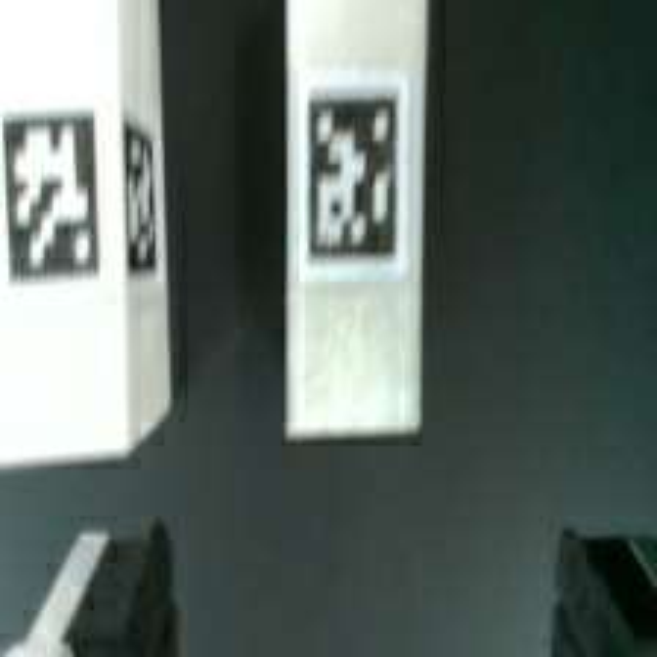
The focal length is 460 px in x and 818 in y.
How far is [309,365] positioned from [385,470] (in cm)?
4.7

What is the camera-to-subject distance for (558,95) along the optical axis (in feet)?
0.454

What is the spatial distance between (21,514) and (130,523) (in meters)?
0.031

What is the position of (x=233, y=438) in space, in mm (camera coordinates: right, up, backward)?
(-30, -19, -139)

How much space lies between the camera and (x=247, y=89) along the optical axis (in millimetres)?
136

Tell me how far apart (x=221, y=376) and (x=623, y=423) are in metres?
0.124

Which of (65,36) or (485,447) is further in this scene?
(485,447)

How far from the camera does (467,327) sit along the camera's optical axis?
0.141 m

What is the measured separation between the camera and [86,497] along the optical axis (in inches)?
5.42

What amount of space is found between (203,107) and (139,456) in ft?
0.201

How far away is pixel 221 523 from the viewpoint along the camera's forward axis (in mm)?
140

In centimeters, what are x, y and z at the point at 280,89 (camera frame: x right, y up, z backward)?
(-1.6, 3.9, -13.6)

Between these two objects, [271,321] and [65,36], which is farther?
[271,321]

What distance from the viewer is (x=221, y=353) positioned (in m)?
0.138

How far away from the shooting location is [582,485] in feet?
0.472

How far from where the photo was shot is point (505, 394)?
0.466 ft

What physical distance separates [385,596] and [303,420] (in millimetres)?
56

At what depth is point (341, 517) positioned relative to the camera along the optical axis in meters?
0.141

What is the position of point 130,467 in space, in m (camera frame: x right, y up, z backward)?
(-0.060, -0.024, -0.138)

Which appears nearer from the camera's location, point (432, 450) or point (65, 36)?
point (65, 36)

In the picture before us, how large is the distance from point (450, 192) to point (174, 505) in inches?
3.86
